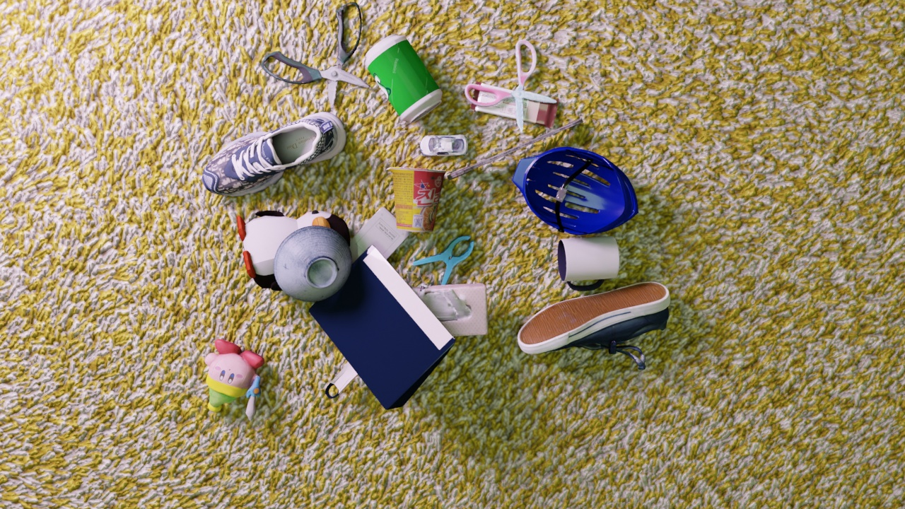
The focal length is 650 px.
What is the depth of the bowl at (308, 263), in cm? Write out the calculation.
Edge pixels: (273, 263), (352, 263)
Actual span across the line of sight ≈ 13.2 cm
Apparent span = 352 - 273 = 79 px
Distance from the camera = focal length · actual span / apparent span = 650 · 13.2 / 79 = 108.6 cm
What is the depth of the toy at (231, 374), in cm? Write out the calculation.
Edge pixels: (219, 339), (218, 411)
Actual span across the line of sight ≈ 13.5 cm
Apparent span = √((219 - 218)² + (411 - 339)²) = 72 px
Distance from the camera = focal length · actual span / apparent span = 650 · 13.5 / 72 = 121.9 cm
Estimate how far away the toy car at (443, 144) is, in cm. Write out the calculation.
Edge pixels: (419, 146), (467, 144)
Actual span across the line of sight ≈ 8.8 cm
Apparent span = √((467 - 419)² + (146 - 144)²) = 48 px
Distance from the camera = focal length · actual span / apparent span = 650 · 8.8 / 48 = 119.2 cm
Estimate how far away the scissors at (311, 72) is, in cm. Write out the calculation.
Edge pixels: (262, 68), (360, 6)
Actual span across the line of sight ≈ 20.9 cm
Apparent span = √((360 - 262)² + (68 - 6)²) = 116 px
Distance from the camera = focal length · actual span / apparent span = 650 · 20.9 / 116 = 117.1 cm
